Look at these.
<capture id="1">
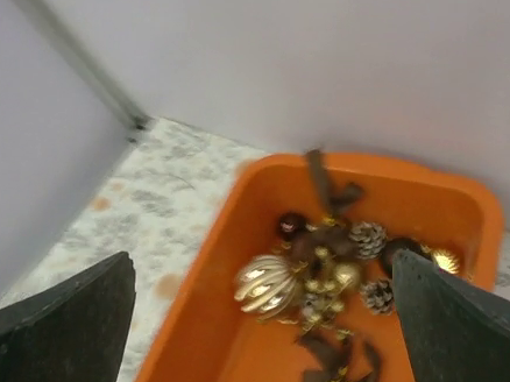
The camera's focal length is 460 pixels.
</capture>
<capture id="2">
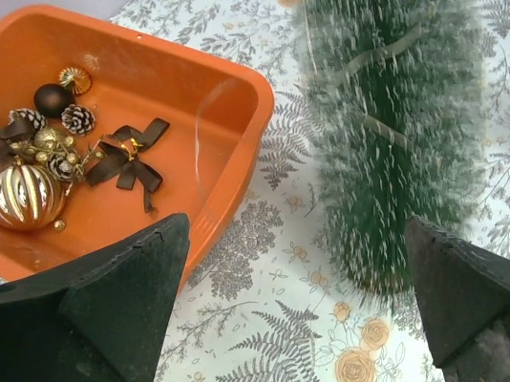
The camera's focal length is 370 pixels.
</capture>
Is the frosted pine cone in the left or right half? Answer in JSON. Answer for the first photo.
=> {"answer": "right"}
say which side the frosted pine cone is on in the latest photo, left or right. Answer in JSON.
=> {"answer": "left"}
